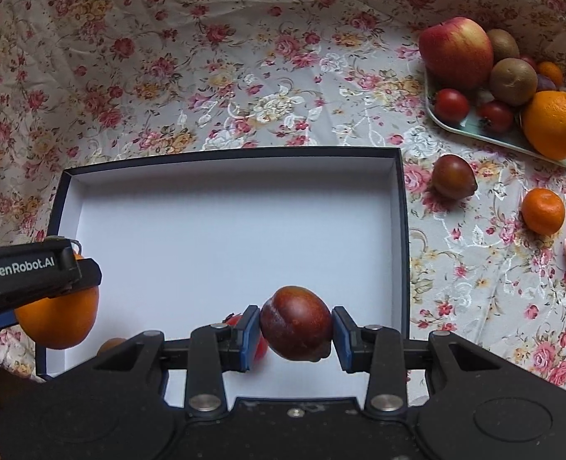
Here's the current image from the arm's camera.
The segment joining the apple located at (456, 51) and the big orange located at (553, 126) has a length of 10.9 cm.
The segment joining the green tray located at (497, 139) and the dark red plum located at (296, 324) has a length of 25.9 cm.
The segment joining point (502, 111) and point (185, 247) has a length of 30.9 cm.
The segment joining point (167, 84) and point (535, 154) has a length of 39.3 cm.
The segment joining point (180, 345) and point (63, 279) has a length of 6.3 cm.
